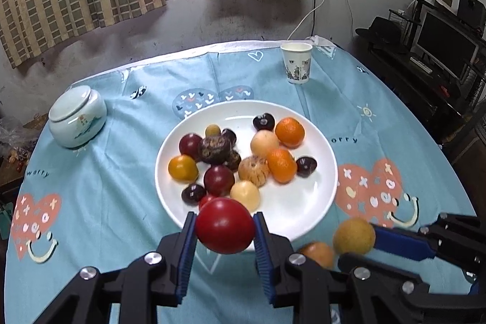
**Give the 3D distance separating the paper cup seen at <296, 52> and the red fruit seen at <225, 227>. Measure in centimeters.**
41.8cm

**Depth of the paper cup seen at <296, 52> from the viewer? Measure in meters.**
0.396m

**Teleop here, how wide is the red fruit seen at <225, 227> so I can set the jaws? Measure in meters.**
0.031m

